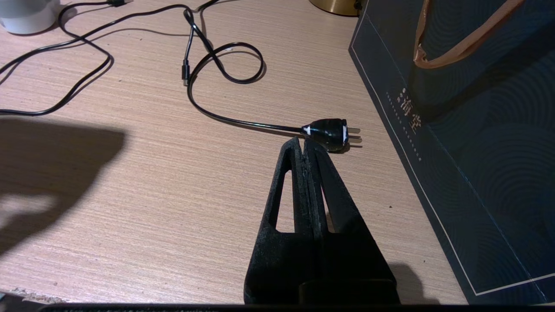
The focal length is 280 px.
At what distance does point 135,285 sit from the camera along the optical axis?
7.29 inches

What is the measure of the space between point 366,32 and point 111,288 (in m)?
0.33

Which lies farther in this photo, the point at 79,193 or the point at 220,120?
the point at 220,120

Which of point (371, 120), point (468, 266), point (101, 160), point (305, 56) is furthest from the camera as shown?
point (305, 56)

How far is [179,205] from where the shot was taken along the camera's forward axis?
0.722 ft

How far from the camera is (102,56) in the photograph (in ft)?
1.05

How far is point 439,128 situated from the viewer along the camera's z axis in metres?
0.21

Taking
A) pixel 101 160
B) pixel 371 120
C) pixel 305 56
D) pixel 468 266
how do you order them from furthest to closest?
pixel 305 56 > pixel 371 120 > pixel 101 160 > pixel 468 266

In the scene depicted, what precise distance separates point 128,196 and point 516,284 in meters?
0.27

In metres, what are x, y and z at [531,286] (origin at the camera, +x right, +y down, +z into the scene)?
(0.137, 0.071, 0.150)

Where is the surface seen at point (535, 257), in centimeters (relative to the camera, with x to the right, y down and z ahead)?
(13.6, 5.3, 14.6)

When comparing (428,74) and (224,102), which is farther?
(224,102)

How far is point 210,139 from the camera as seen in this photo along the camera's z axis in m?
0.26

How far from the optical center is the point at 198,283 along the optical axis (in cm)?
18.8

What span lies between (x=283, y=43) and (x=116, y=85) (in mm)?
202

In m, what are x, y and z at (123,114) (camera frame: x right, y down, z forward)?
(-0.152, -0.042, 0.272)

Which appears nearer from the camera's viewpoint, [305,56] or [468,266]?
[468,266]

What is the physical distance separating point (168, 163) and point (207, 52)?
0.16 meters

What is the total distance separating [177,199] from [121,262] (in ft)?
0.19

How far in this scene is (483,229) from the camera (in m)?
0.18

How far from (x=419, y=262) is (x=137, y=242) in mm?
209

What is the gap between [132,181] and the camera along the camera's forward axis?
23.0cm

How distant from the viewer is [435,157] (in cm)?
21.4
